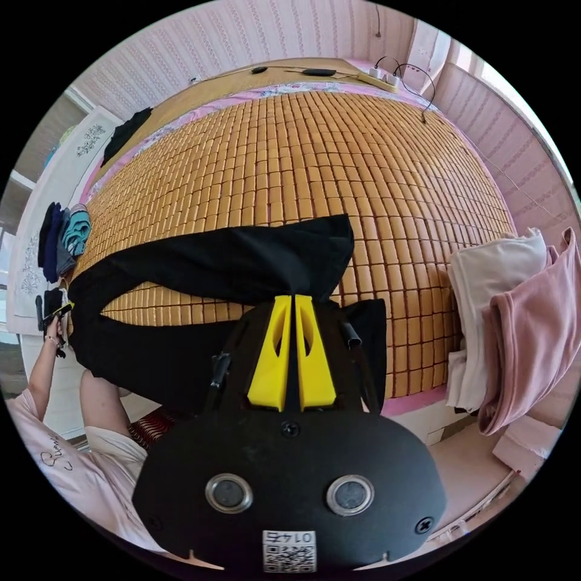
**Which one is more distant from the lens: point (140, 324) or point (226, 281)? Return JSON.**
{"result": "point (140, 324)"}

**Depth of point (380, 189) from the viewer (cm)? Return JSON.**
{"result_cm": 23.1}

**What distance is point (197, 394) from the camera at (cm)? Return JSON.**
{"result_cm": 23.4}

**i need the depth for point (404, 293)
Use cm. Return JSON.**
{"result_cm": 21.3}

